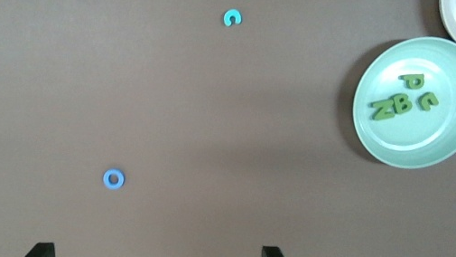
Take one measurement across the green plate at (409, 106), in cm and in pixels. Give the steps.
Actual size ~ 19.6 cm
Edges: (409, 40), (409, 167)
Apparent size = 167 - 40 = 127 px
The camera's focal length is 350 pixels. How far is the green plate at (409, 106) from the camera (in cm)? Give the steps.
Distance from the camera = focal length * actual size / apparent size = 350 * 19.6 / 127 = 54.0 cm
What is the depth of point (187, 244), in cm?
59.2
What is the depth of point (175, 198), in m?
0.576
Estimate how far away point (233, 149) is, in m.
0.561
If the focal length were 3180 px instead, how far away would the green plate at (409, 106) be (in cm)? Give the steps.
Distance from the camera = focal length * actual size / apparent size = 3180 * 19.6 / 127 = 490.8 cm
